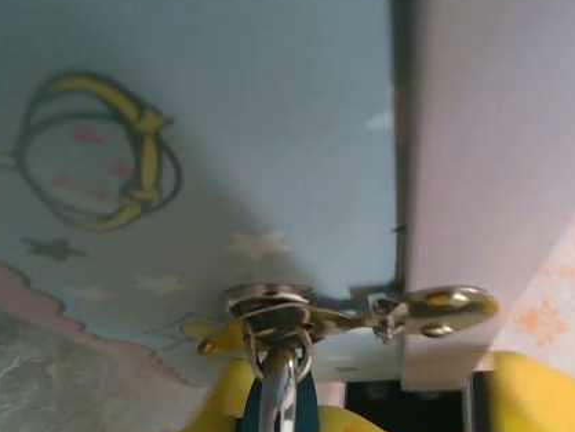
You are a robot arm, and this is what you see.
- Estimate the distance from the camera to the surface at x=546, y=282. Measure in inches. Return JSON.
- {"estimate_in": 26.7}
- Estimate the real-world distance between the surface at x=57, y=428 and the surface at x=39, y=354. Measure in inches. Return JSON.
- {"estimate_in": 1.1}
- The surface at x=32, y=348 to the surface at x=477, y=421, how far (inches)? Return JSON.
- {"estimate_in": 5.4}
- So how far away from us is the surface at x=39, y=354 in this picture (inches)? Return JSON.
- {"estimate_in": 5.7}
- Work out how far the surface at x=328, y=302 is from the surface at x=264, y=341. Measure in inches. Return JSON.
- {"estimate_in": 0.4}
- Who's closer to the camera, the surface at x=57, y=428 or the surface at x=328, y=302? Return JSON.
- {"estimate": "surface at x=328, y=302"}
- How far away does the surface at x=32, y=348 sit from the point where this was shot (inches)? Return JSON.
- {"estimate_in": 5.6}
